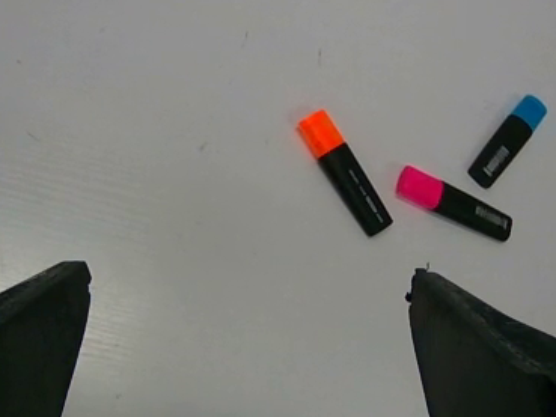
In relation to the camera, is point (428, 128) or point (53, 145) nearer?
point (53, 145)

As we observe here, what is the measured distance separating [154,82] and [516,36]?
354 mm

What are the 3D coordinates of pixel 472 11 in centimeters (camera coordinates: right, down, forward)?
(18.4, -18.6, 56.0)

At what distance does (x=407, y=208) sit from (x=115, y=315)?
0.785 ft

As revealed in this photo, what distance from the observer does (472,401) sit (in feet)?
0.336

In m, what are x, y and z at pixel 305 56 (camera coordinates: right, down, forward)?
(0.022, -0.124, 0.485)

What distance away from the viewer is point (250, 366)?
400 millimetres

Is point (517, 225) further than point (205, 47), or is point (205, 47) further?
point (517, 225)

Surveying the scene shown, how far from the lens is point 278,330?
41.3cm

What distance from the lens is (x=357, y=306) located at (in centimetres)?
43.8

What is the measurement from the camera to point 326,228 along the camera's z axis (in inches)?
17.61

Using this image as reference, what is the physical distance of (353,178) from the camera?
448 millimetres

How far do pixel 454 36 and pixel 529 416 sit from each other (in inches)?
20.29

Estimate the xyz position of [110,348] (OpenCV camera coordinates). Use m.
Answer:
(-0.107, 0.089, 0.375)

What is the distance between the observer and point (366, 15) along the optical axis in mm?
517

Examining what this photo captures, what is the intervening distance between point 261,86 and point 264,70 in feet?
0.050

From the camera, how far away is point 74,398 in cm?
36.0

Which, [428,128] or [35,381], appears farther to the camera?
[428,128]

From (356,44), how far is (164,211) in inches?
8.80

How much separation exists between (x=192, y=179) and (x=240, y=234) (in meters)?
0.052

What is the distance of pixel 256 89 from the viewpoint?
0.461 m

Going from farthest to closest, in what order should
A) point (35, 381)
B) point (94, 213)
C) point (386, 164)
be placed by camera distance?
1. point (386, 164)
2. point (94, 213)
3. point (35, 381)

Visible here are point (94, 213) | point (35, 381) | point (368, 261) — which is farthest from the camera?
point (368, 261)
